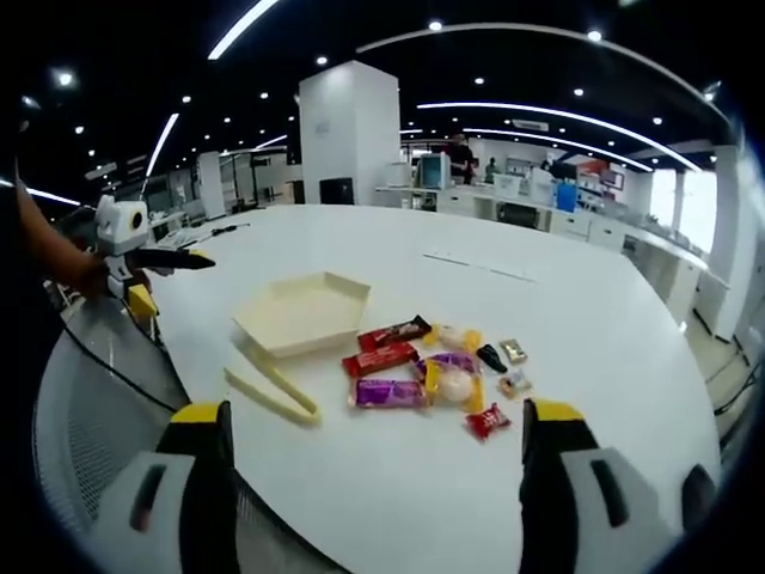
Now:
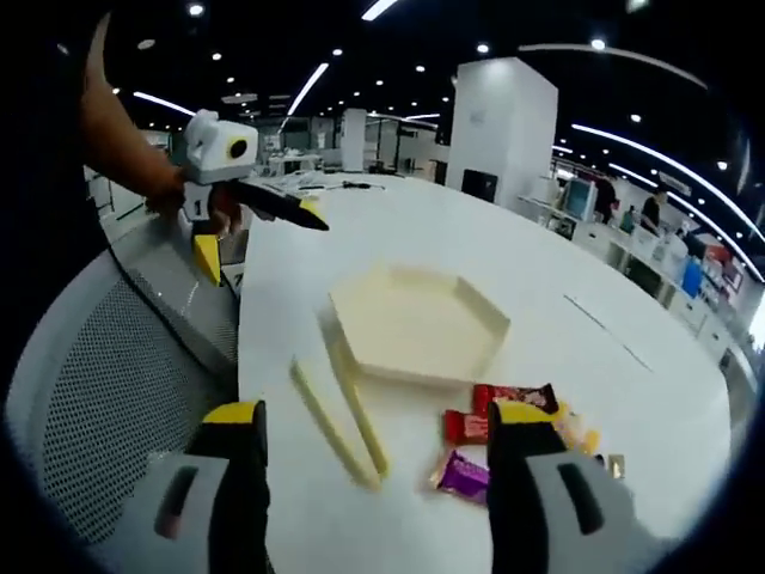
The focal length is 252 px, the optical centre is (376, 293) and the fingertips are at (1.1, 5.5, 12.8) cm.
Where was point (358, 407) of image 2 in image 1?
[281, 380]
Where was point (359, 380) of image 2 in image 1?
[275, 363]
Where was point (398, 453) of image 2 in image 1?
[320, 396]
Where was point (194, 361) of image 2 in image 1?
[155, 402]
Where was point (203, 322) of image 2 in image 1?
[149, 372]
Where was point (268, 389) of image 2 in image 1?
[216, 395]
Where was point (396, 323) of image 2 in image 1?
[288, 320]
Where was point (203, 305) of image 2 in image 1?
[143, 362]
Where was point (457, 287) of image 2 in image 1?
[325, 279]
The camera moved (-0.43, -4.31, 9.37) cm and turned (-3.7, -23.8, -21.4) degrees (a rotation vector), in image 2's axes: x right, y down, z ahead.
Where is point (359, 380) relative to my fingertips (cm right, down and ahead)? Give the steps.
In image 1: (275, 363)
Lens distortion: small
With the camera's turn undone = (275, 363) rotated by (3.7, 23.8, 21.4) degrees = (369, 322)
Shift in y = 322 − 380 = -58 px
Pixels from centre = 322 − 293 = 29 px
Depth = (focal length × move down − pixels from centre × move ahead) ÷ shift = (252 × (-4.31) − 29 × 9.37) ÷ (-58) = (-1086.12 − 271.73) ÷ (-58) = -1357.85 ÷ (-58) = 23.4 cm
Right of the camera ≈ -1.7 cm
Down from the camera ≈ 8.5 cm
Offset = (right, down, depth) − fingertips = (-1.7, 8.5, 23.4) − (1.1, 5.5, 12.8) = (-2.8, 3.0, 10.6) cm
Between the fingers? no
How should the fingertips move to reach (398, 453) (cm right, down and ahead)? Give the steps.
In image 1: (320, 396)
Lens distortion: too large to triangulate
Depth ≈ 17.1 cm
Right of the camera ≈ 1.7 cm
Down from the camera ≈ 12.7 cm
Offset = (right, down, depth) − fingertips = (1.7, 12.7, 17.1) − (1.1, 5.5, 12.8) = (0.6, 7.2, 4.3) cm
Between the fingers? no
